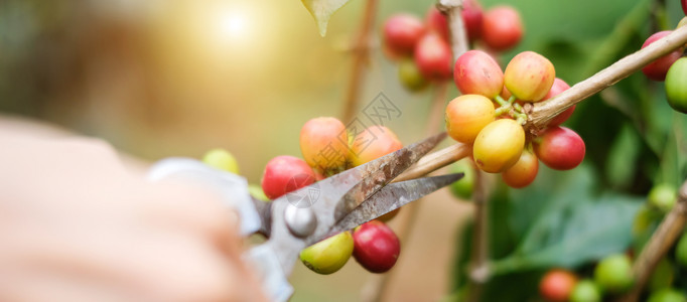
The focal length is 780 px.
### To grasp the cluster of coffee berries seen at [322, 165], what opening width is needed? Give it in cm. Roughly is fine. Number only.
4

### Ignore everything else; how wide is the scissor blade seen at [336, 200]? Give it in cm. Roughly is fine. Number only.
1

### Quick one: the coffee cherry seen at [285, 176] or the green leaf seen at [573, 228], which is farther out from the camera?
green leaf

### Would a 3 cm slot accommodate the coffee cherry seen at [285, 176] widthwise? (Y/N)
Y

